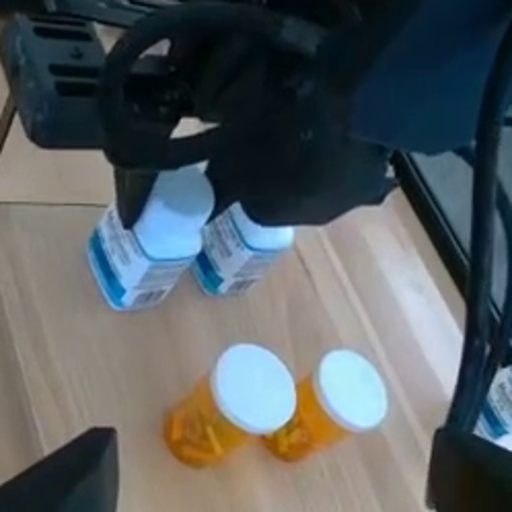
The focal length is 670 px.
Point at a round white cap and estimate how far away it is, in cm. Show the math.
Pixel: (348, 383)
Endpoints: (331, 351), (370, 429)
Span in pixels = √((370 - 331)² + (429 - 351)²) = 87 px
Real span ≈ 4.5 cm
Depth = focal length × real span / span in pixels = 670 × 4.5 / 87 = 34.7 cm
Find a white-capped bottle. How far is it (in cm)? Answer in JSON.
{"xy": [138, 258], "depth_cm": 34.9}
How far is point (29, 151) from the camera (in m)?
0.469
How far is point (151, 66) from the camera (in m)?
0.257
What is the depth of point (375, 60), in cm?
17.2
